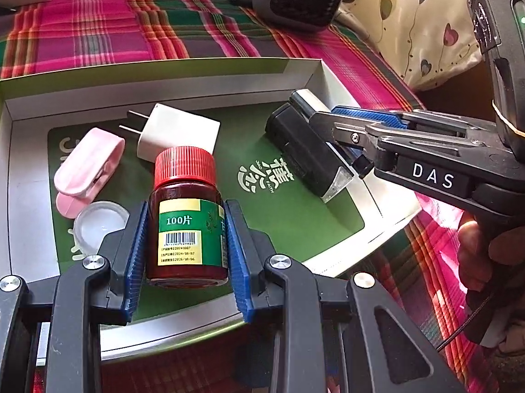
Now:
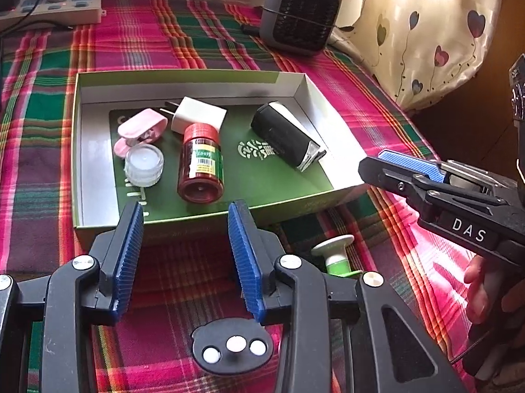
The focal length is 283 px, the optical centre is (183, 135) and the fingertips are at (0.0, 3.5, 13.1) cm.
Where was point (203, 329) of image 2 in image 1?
out of view
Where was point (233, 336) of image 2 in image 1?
out of view
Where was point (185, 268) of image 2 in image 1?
[170, 375]
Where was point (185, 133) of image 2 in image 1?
[156, 166]
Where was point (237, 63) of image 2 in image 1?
[228, 44]
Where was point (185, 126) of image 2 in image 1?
[156, 154]
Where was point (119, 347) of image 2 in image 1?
out of view
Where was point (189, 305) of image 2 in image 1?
out of view
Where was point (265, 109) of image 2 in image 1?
[281, 113]
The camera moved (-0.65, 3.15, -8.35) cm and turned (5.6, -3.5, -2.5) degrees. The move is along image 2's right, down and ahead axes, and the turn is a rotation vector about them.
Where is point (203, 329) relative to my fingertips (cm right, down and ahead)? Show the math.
Match in image 1: out of view, so can't triangulate
Estimated depth ≈ 13.3 cm
Right of the camera ≈ 1.1 cm
Down from the camera ≈ 11.0 cm
From the fingertips = (right, down, depth) - fingertips = (1.1, 11.0, 13.3) - (0.0, 3.5, 13.1) = (1.1, 7.5, 0.2) cm
Between the fingers? no
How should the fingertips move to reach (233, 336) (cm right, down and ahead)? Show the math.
Match in image 1: out of view, so can't triangulate
Estimated depth ≈ 12.7 cm
Right of the camera ≈ 2.8 cm
Down from the camera ≈ 11.2 cm
From the fingertips = (right, down, depth) - fingertips = (2.8, 11.2, 12.7) - (0.0, 3.5, 13.1) = (2.8, 7.7, -0.4) cm
Between the fingers? no
